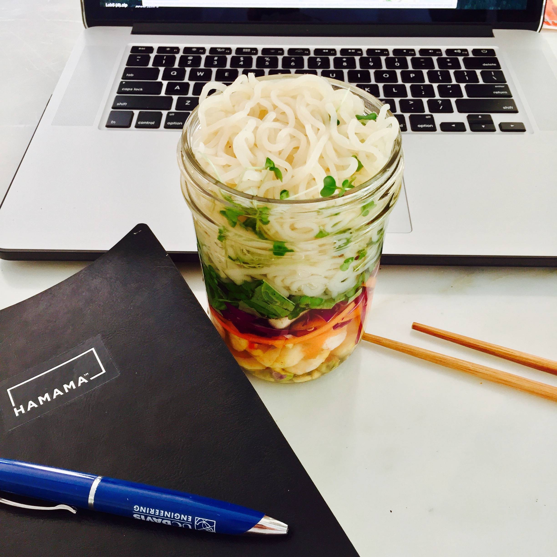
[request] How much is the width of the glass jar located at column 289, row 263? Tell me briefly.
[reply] It measures about 8.5 centimetres.
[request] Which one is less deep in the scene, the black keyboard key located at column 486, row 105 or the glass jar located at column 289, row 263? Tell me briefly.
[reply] The glass jar is in front.
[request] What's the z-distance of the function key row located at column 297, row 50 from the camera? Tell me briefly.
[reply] Its depth is about 57.1 centimetres.
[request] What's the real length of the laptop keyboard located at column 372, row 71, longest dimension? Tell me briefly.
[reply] Looks like 27.3 centimetres.
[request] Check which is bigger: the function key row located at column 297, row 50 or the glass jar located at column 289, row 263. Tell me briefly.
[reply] In real life, the function key row.
